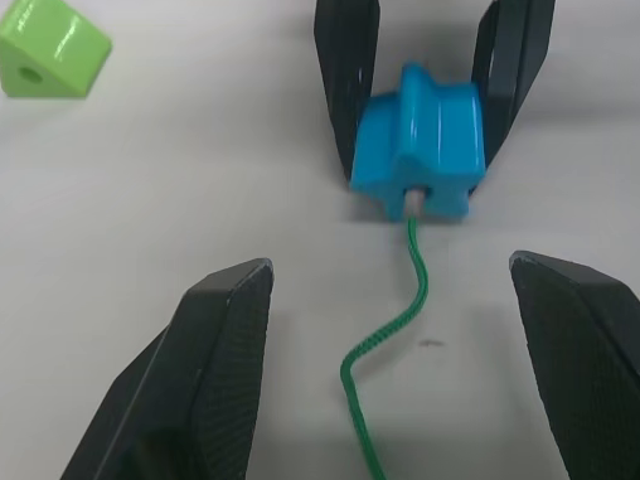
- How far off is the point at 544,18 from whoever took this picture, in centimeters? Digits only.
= 11.8
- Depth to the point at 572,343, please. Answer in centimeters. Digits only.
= 7.1
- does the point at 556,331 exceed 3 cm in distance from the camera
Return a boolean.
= True
